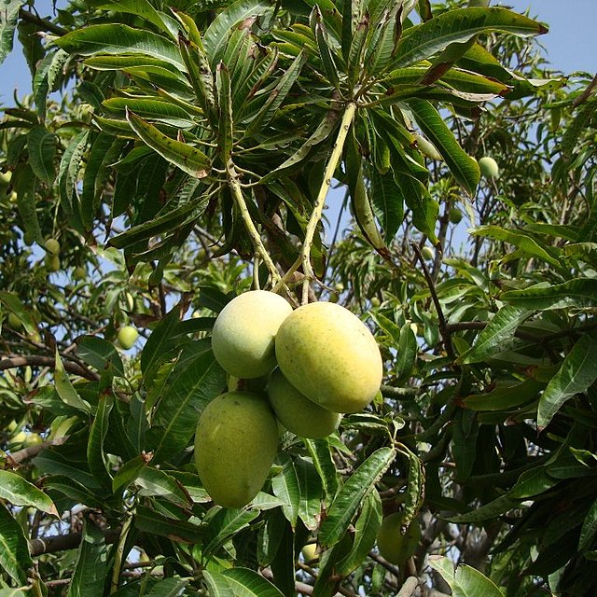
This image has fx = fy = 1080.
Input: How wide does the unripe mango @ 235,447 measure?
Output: 6.7 centimeters
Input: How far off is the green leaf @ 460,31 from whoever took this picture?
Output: 103.5 centimeters
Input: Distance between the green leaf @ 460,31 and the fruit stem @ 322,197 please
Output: 24.4 centimeters
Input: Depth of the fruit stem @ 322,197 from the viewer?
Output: 92.2 centimeters
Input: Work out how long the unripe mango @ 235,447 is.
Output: 9.5 centimeters
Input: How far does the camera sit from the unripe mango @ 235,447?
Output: 88.1 centimeters
